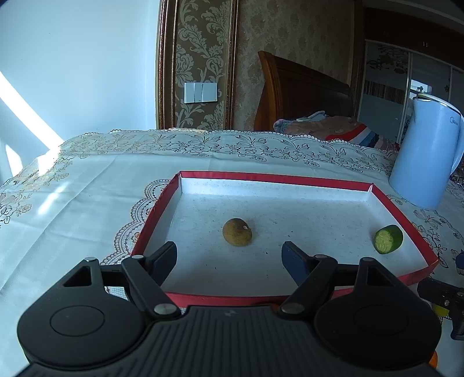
> Please determine how far apart the tray at (334,217) and the green slice at (389,238) are.
1) 1.7in
2) 3.4in
2) 3.4in
> Can you see whether the tray at (334,217) or the small round brown fruit at (235,230) is farther from the camera?
1) the small round brown fruit
2) the tray
2) the tray
> How far away from the viewer does the green slice at (389,238) sit?
1) 7.9in
2) 5.0in
1) 7.9in
> What's the actual width across the small round brown fruit at (235,230)?
1) 0.6in
2) 1.1in
2) 1.1in
